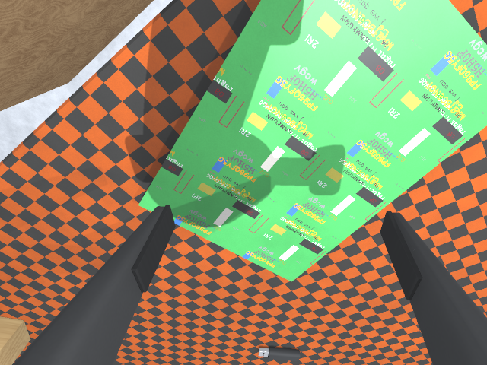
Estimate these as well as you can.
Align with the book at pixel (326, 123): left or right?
right
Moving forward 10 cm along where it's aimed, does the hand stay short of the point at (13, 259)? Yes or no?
No.
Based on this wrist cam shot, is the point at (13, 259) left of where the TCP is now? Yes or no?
Yes.
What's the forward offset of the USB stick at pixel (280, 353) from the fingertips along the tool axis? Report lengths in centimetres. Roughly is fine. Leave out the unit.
7
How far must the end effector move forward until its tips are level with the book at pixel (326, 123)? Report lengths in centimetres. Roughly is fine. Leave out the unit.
7
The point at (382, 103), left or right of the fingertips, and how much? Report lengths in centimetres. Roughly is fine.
6 to the right
